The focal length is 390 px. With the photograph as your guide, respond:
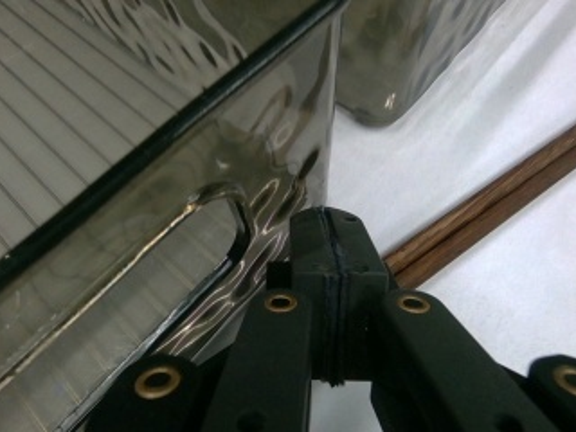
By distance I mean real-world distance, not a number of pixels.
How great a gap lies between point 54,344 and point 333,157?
0.340ft

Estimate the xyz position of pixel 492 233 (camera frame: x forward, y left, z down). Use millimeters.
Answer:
(120, -63, 5)

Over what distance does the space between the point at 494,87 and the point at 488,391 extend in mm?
128

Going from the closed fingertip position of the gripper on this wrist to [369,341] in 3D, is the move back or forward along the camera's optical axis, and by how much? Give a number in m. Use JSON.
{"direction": "back", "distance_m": 0.037}

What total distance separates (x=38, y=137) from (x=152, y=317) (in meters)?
0.084

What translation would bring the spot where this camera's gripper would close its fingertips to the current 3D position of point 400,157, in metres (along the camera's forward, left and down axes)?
(0.021, -0.028, -0.026)

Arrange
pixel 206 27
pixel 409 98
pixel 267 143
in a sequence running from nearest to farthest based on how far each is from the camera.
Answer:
pixel 267 143, pixel 206 27, pixel 409 98

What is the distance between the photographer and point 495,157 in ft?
0.430

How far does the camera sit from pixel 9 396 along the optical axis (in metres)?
0.107

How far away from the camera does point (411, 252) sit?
0.118 metres

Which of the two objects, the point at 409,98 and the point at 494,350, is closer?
the point at 494,350

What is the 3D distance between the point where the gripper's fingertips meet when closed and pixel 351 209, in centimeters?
1.9

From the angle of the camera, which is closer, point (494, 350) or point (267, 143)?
point (267, 143)

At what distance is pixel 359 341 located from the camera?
0.078 metres

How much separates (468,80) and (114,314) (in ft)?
0.483

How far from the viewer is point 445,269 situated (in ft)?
0.382

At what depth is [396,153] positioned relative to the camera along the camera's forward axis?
0.440 ft

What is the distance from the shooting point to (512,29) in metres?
0.155

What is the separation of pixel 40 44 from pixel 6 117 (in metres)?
0.039

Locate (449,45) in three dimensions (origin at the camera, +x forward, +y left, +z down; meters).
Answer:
(0.133, -0.055, -0.058)

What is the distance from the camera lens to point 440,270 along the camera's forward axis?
0.381 feet

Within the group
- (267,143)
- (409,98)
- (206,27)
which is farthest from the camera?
(409,98)

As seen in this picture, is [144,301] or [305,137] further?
[144,301]

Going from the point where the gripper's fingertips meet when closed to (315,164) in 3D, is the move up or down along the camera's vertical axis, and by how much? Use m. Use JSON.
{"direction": "up", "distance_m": 0.018}

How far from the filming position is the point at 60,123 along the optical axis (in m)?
0.145

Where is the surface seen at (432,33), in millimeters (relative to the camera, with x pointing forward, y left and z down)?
(111, -41, -52)

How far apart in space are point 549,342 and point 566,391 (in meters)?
0.064
